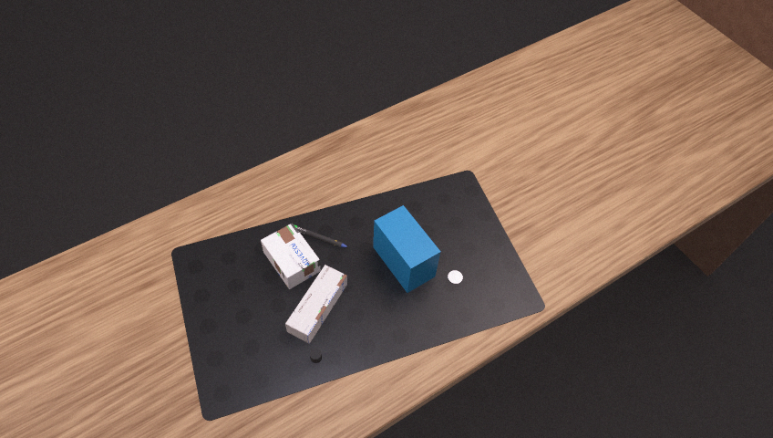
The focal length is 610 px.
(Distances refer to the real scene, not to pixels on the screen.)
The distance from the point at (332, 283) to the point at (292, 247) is 8.9 centimeters.
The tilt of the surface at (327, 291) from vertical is 90°.
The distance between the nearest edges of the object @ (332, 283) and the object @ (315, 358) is 1.6 centimeters.
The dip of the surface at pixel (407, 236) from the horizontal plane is 0°.
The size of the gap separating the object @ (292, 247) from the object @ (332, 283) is 1.0 centimeters.
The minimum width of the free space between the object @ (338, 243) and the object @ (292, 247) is 0.7 centimeters.
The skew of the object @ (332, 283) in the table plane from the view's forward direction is 24°.
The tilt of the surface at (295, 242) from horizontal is 0°.
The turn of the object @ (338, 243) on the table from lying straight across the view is 22°.
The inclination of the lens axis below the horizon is 56°.
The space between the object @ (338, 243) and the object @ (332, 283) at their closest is 5.4 centimeters.
